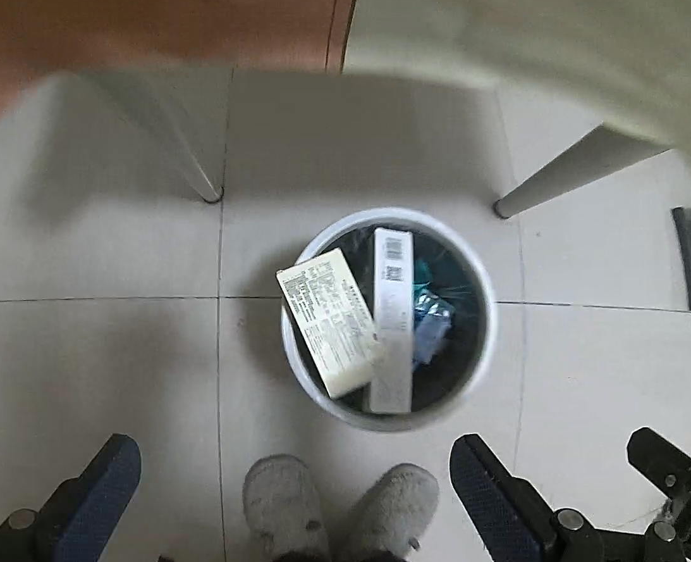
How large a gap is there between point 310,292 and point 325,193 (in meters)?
0.203

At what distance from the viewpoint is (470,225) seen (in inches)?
23.25

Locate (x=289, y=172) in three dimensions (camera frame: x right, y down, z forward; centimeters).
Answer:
(-8.1, -16.6, 57.3)

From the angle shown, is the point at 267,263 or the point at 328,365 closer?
the point at 328,365

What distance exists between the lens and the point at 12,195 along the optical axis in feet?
1.680

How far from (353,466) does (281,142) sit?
19.69 inches

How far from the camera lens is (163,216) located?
1.792ft

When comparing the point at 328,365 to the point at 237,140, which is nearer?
the point at 328,365

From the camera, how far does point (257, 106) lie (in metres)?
0.581

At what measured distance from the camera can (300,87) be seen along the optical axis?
0.595 meters

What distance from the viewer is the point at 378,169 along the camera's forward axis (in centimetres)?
58.8

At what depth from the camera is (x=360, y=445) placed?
526 mm

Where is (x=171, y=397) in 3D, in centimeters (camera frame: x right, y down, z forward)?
(-25.5, 17.0, 51.4)

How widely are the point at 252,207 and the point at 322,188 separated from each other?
0.107m

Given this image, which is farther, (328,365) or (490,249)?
(490,249)

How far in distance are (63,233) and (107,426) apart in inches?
12.99

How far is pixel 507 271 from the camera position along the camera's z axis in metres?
0.587

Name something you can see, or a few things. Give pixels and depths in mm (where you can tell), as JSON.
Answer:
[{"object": "cream printed box", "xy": [332, 321], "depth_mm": 423}, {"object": "round white trash bin", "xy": [490, 339]}, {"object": "barcode", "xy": [394, 273], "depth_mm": 448}]
